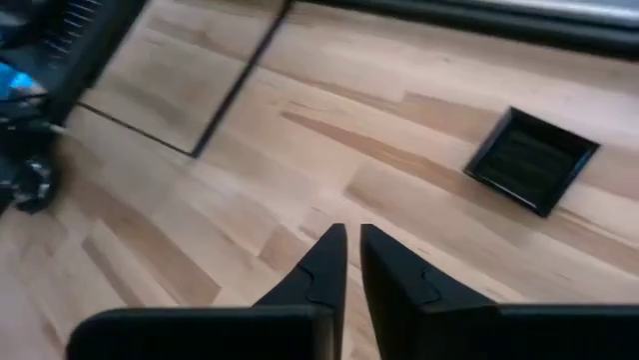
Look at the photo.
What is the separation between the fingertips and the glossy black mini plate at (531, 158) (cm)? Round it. roughly 19 centimeters
